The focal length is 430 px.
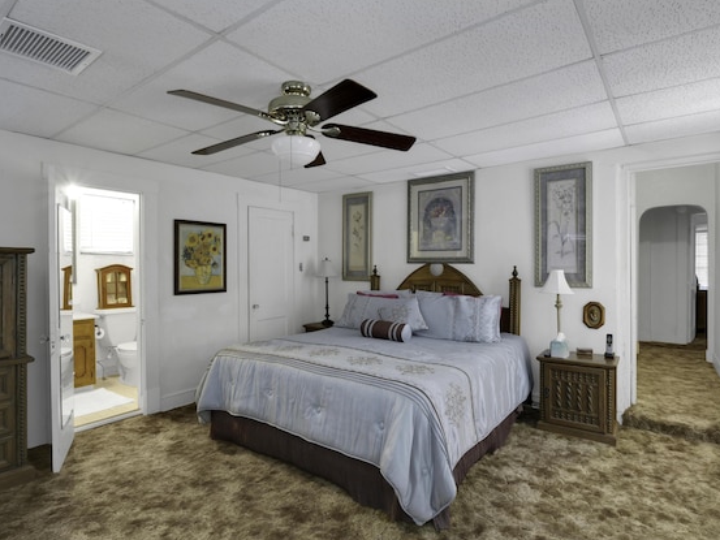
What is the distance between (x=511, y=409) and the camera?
11.7 feet

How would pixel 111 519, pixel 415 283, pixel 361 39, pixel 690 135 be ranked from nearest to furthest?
pixel 361 39, pixel 111 519, pixel 690 135, pixel 415 283

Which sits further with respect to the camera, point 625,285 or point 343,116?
point 625,285

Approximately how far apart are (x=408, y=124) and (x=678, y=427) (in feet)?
10.8

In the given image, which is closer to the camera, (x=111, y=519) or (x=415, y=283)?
(x=111, y=519)

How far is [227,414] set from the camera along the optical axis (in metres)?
3.48

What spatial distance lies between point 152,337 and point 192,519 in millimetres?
2135

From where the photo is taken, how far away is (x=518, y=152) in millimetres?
4047

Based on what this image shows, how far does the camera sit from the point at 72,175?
3518 mm

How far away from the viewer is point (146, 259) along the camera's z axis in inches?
161

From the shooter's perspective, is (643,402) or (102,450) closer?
(102,450)

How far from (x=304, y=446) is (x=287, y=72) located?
237cm

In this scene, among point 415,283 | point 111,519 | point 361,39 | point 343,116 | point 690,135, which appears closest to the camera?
point 361,39

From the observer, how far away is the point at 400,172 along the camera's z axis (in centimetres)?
478

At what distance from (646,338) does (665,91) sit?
5.93m

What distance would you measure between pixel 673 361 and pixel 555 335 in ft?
9.66

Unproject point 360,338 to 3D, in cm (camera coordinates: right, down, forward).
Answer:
(0, 64, 401)

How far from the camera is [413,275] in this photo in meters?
5.09

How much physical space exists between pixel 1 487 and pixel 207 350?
209 centimetres

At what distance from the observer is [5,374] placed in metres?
2.86

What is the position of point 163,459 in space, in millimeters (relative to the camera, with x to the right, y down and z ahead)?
(-1472, 1423, 3200)

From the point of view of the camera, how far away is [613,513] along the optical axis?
2.52 meters

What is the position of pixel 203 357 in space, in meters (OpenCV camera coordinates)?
(-1.68, 0.94, 4.62)
